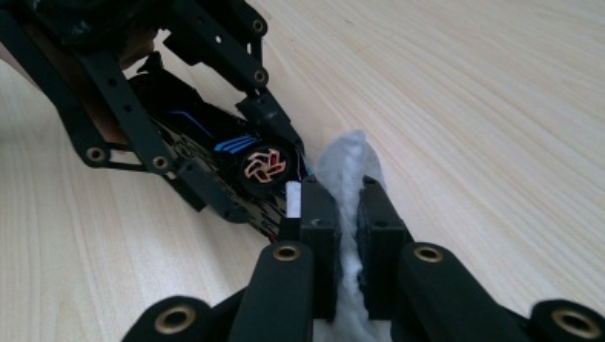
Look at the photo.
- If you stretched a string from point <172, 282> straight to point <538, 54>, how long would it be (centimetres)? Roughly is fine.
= 31
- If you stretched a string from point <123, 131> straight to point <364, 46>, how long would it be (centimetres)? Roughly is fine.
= 22
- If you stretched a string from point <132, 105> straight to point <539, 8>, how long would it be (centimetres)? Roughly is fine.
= 36
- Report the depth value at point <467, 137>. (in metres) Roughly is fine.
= 0.22
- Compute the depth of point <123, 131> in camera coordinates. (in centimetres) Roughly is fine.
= 13
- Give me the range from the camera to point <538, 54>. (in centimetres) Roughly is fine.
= 26
